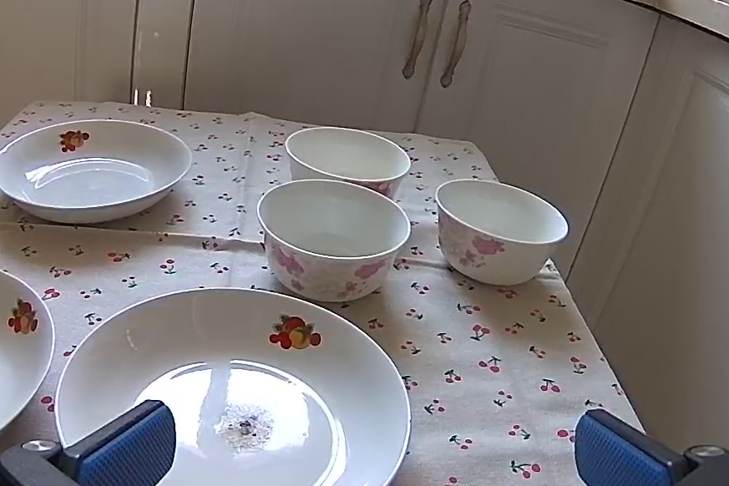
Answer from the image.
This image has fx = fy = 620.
In the picture, is moving to the cherry-print cloth at pixel (503,370) from the centre a move away from or towards the left edge?
=> away from
To centre the cherry-print cloth at pixel (503,370) in the shot, which way should the camera pan, left or right?
=> right
